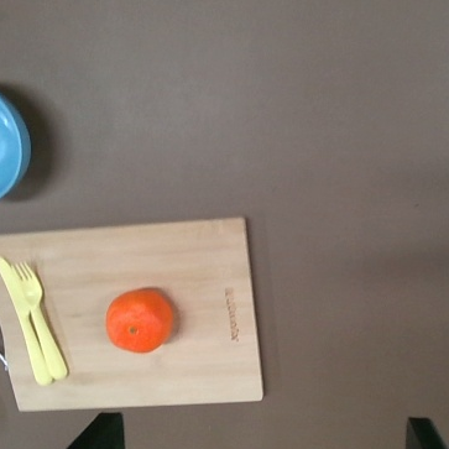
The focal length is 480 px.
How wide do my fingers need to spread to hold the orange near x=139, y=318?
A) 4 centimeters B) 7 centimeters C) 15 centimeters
B

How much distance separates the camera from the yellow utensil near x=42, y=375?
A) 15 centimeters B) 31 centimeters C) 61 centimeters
C

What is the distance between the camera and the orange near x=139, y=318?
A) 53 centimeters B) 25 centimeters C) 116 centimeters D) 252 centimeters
A

